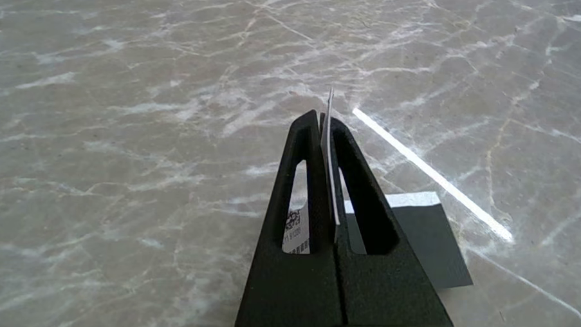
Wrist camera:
Point 401,143 is at a depth of 203 mm.
Of the two, point 212,28 and point 230,178, the one nearest the camera is point 230,178.
The camera's distance to point 560,134 is greater than its distance to point 390,174 by 38 mm.
